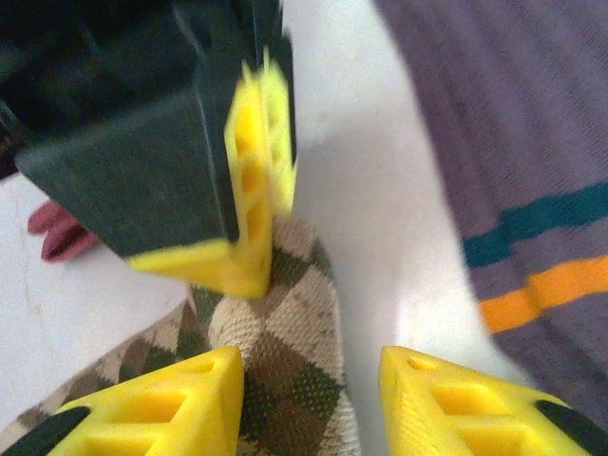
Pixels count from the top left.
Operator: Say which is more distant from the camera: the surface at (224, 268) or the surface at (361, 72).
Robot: the surface at (361, 72)
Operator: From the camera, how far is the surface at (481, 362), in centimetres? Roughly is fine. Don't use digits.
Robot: ten centimetres
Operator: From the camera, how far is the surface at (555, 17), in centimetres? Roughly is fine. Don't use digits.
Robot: twelve centimetres
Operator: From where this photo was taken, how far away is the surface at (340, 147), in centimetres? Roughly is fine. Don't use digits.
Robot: fifteen centimetres
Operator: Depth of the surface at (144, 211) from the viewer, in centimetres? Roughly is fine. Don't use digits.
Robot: eight centimetres
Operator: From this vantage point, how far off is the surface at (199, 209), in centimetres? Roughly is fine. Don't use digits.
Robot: eight centimetres
